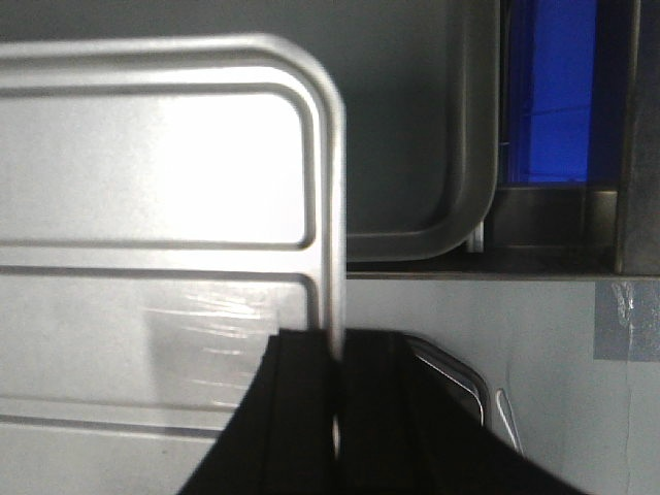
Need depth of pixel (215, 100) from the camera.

Estimated at 12.9 cm.

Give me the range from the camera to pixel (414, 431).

I'd say 8.1 cm.

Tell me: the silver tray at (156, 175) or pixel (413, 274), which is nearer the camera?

The silver tray at (156, 175) is nearer.

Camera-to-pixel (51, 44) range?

Roughly 12.8 cm from the viewpoint.

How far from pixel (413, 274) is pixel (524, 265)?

They're about 5.2 cm apart.

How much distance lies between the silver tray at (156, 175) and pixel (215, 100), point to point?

My estimate is 2.5 cm.

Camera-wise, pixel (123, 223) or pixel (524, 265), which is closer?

Going with pixel (123, 223).

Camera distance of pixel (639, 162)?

Its depth is about 21.9 cm.

